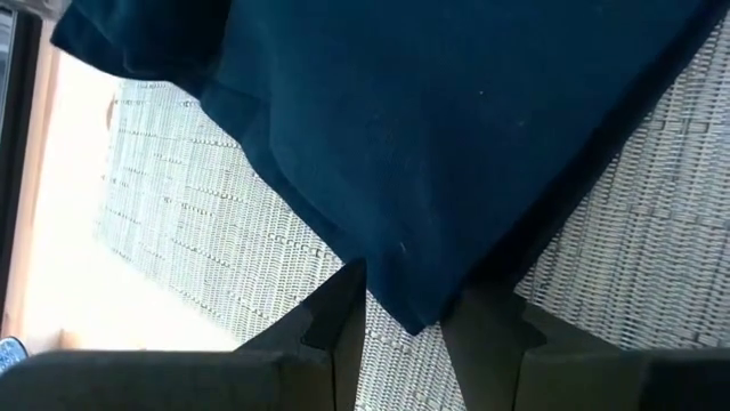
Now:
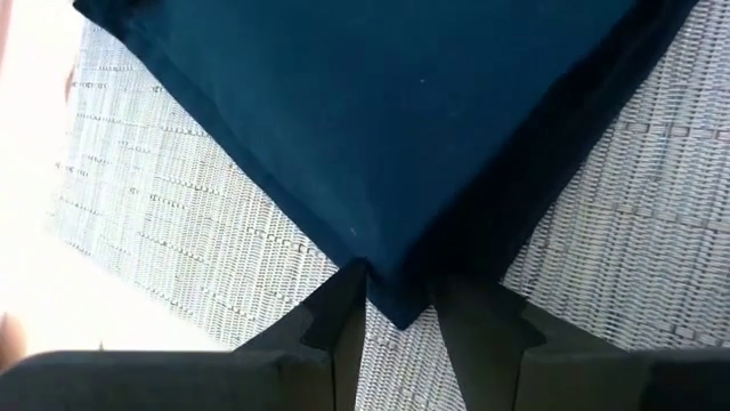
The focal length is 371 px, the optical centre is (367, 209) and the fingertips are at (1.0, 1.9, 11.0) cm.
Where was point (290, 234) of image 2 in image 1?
[308, 240]
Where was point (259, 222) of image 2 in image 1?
[279, 228]
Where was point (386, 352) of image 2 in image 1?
[400, 356]
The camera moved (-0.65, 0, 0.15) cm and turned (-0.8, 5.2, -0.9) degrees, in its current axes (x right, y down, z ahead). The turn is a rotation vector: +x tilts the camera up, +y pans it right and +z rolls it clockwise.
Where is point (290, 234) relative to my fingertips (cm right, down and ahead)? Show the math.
In image 1: (308, 240)
Lens distortion: small
Corrected for the turn = (308, 240) rotated by (0.8, -5.2, 0.9) degrees = (273, 234)
Parallax in x = 273 − 290 = -17 px
Pixels from centre = 273 − 367 = -94 px
Depth = (focal length × move right − pixels from centre × move ahead) / parallax = (371 × (-0.65) − (-94) × 0.15) / (-17) = (-241.15 − (-14.1)) / (-17) = -227.05 / (-17) = 13.4 cm
Right of the camera = (x − centre x) × depth / focal length = (290 − 367) × 13.4 / 371 = -2.8 cm
Down from the camera = (y − centre y) × depth / focal length = (234 − 209) × 13.4 / 371 = 0.9 cm
From the fingertips = (right, down, depth) − fingertips = (-2.8, 0.9, 13.4) − (1.0, 1.9, 11.0) = (-3.8, -1.0, 2.4) cm
Between the fingers? no
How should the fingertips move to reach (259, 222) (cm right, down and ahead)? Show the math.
In image 1: (279, 228)
Lens distortion: small
Corrected for the turn = (279, 228) rotated by (0.8, -5.2, 0.9) degrees = (242, 222)
Parallax in x = 242 − 259 = -17 px
Pixels from centre = 242 − 367 = -125 px
Depth = (focal length × move right − pixels from centre × move ahead) / parallax = (371 × (-0.65) − (-125) × 0.15) / (-17) = (-241.15 − (-18.75)) / (-17) = -222.4 / (-17) = 13.1 cm
Right of the camera = (x − centre x) × depth / focal length = (259 − 367) × 13.1 / 371 = -3.8 cm
Down from the camera = (y − centre y) × depth / focal length = (222 − 209) × 13.1 / 371 = 0.5 cm
From the fingertips = (right, down, depth) − fingertips = (-3.8, 0.5, 13.1) − (1.0, 1.9, 11.0) = (-4.8, -1.4, 2.1) cm
Between the fingers? no
